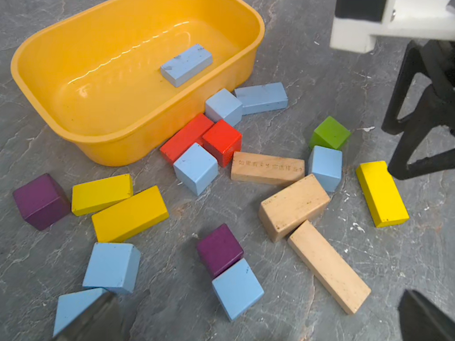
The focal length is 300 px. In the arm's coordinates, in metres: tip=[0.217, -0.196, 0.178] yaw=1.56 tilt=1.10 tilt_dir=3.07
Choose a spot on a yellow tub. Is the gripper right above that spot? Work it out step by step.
Yellow tub: at (121, 139)
Where the gripper would land: (234, 333)
Offset right in the picture ≈ -0.104 m
Offset up in the picture ≈ 0.128 m
Picture right, in the arm's axes = (cos(yaw), sin(yaw)) = (cos(1.56), sin(1.56)) = (0.011, 1.000)
Picture up, in the arm's axes = (-sin(yaw), cos(yaw)) = (-1.000, 0.011)
Move = offset right * picture right + offset up * picture up = -0.104 * (0.011, 1.000) + 0.128 * (-1.000, 0.011) = (-0.129, -0.103) m
New position = tip + move = (0.217, -0.196) + (-0.129, -0.103) = (0.088, -0.299) m
Length of the move = sqrt((-0.129)^2 + (-0.103)^2) = 0.165 m
Lined up (within 0.02 m)? 0.165 >= 0.02, so no
